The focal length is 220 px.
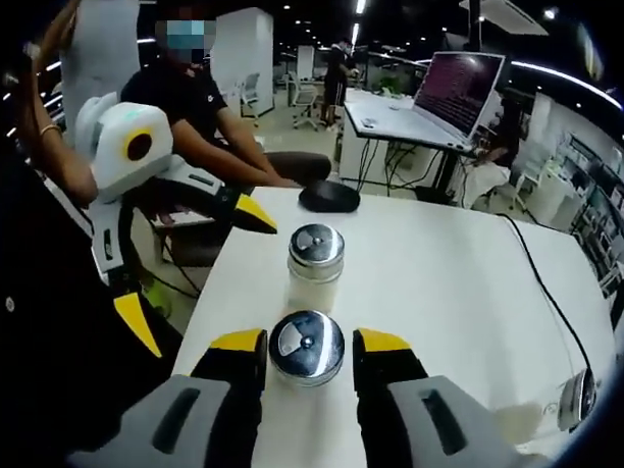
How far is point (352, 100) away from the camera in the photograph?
1.518 m

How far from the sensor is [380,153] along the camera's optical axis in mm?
1733

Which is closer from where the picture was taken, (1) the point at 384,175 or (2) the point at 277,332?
(2) the point at 277,332

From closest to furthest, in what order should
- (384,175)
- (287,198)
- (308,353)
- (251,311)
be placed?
(308,353)
(251,311)
(287,198)
(384,175)

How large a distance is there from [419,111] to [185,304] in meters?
1.407

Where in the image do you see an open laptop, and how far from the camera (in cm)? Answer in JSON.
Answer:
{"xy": [455, 93], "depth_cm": 35.5}

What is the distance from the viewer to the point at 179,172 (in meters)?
0.168

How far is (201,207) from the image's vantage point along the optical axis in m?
0.178

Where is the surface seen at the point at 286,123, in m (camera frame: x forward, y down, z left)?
(3.464, -1.974, 0.460)

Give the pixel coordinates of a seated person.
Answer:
(190,104)

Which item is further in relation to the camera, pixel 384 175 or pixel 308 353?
pixel 384 175

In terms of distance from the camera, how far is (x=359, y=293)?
0.236m

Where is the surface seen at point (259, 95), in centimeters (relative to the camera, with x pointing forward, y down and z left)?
(345.7, -270.5, 101.3)

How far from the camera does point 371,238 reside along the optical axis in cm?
30.4

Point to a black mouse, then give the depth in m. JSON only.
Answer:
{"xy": [327, 197], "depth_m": 0.344}

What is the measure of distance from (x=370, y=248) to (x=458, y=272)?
14.1cm

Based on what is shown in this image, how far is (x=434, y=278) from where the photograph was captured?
250mm

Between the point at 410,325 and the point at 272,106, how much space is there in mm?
5355

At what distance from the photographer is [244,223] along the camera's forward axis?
7.63 inches
